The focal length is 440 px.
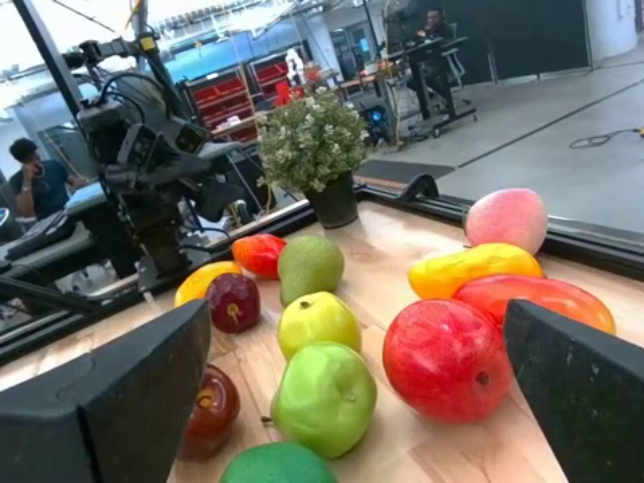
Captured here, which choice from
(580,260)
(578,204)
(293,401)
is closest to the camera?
(293,401)

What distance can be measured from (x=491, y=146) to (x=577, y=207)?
1.189 meters

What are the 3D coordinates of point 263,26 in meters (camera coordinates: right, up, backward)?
(-0.535, 1.972, -3.961)

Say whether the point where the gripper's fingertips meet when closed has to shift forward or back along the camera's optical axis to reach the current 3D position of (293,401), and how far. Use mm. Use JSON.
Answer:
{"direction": "forward", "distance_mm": 174}

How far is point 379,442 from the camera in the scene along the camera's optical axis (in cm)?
29.6

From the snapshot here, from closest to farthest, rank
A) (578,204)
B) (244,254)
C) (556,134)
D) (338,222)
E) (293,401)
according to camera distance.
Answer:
(293,401) < (244,254) < (338,222) < (578,204) < (556,134)

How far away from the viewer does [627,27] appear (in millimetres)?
3621

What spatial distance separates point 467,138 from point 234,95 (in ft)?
6.336

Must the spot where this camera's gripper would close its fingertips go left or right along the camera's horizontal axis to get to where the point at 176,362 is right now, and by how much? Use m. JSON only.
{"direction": "left", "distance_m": 0.038}

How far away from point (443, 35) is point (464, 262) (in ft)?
13.004

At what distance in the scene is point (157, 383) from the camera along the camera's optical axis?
0.252ft

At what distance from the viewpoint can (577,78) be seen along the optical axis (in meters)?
4.163

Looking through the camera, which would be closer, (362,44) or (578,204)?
(578,204)

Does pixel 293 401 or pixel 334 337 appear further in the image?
pixel 334 337

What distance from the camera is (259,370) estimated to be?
1.345 ft

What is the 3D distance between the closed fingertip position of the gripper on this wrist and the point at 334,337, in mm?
262

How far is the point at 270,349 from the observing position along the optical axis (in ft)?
1.434

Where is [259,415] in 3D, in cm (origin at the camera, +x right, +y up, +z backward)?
(-5.1, -14.3, -35.5)

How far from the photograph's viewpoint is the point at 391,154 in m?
3.729

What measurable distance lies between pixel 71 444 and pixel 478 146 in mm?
3492

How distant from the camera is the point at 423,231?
1.894ft

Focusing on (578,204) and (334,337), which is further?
(578,204)

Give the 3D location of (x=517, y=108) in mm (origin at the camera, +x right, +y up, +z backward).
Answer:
(1744, 1193, -3888)

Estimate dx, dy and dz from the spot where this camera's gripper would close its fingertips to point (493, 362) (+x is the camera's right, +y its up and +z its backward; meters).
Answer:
(0.098, -0.057, -0.163)

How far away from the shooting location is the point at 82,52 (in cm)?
81.2

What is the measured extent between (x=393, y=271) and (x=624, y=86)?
4.047 metres

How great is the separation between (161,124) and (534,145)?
3090 millimetres
